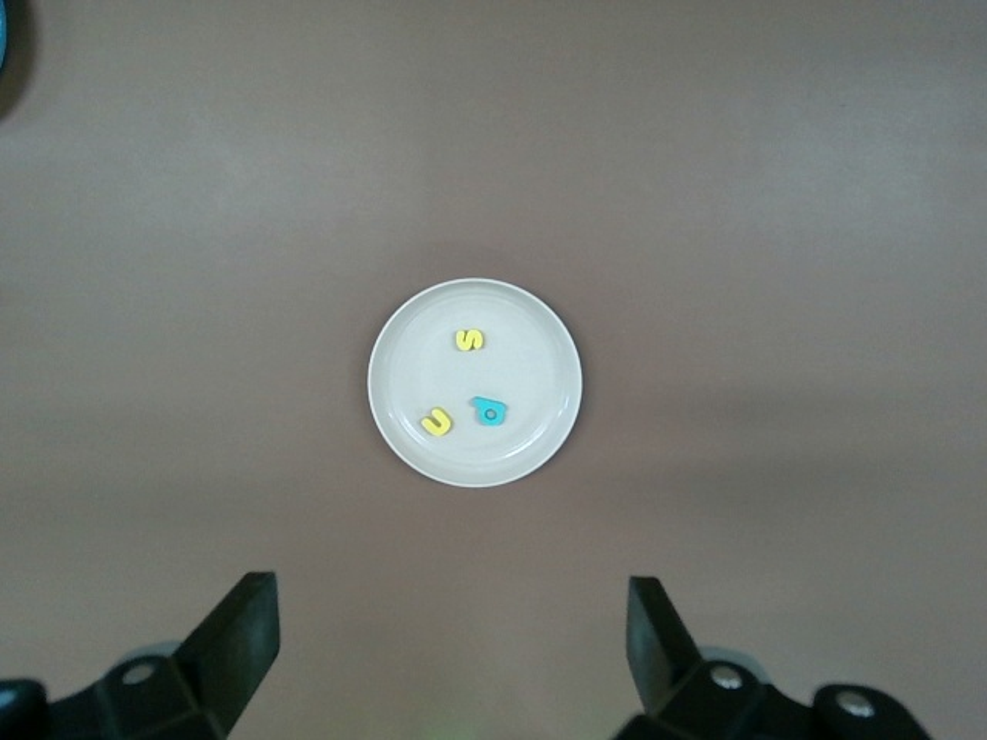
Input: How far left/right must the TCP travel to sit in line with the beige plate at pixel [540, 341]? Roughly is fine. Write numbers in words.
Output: Five centimetres right
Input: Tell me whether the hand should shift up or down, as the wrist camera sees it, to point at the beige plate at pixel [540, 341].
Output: Up
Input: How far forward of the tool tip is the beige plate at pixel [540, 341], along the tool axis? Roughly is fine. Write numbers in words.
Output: Forty centimetres
